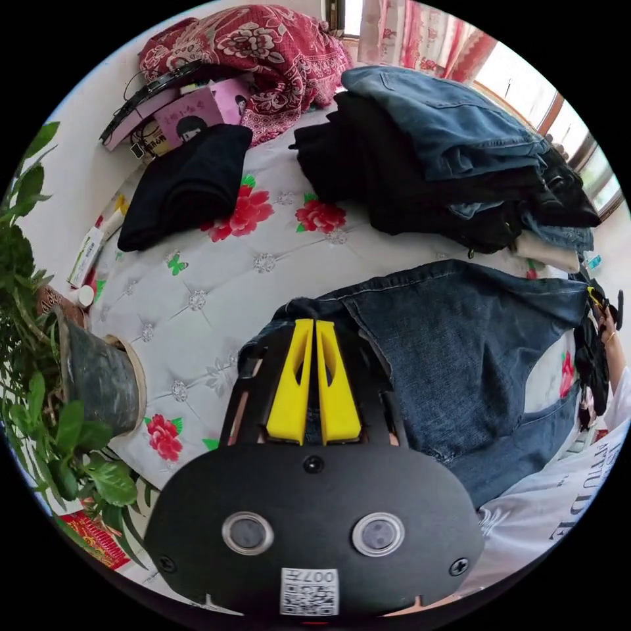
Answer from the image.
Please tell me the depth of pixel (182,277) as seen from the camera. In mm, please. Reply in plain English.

Seen from the camera, pixel (182,277) lies at a depth of 295 mm.

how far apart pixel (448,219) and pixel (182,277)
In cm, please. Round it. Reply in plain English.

Going straight from pixel (448,219) to pixel (182,277) covers 50 cm.

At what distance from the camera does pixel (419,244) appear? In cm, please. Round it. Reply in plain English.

From the lens, pixel (419,244) is about 31 cm away.

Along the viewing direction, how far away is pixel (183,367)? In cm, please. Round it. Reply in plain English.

Seen from the camera, pixel (183,367) lies at a depth of 26 cm.

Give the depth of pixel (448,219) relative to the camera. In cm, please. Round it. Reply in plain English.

The depth of pixel (448,219) is 24 cm.

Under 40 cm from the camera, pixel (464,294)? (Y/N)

Y

